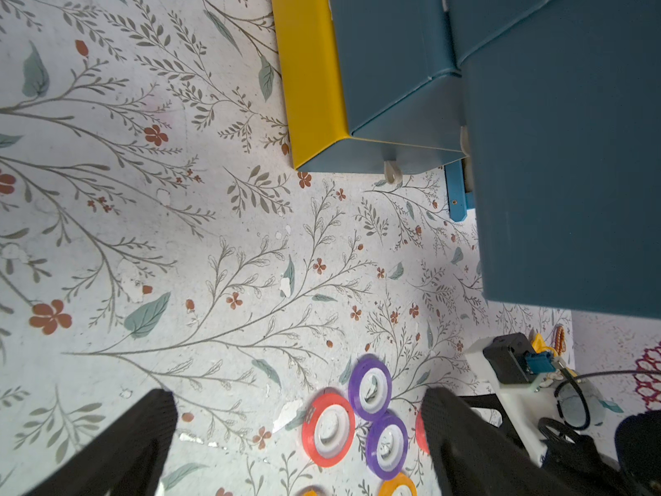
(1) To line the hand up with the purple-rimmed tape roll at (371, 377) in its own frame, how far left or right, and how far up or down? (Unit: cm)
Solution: Right by 6.6 centimetres, then down by 15.0 centimetres.
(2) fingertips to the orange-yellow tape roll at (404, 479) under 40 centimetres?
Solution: Yes.
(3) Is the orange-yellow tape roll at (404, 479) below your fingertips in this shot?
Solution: Yes.
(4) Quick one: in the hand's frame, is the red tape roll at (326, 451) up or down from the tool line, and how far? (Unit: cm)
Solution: Down by 17.4 centimetres.
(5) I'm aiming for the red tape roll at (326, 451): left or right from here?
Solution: Right.
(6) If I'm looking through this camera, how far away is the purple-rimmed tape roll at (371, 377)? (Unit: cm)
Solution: 28.0 centimetres.
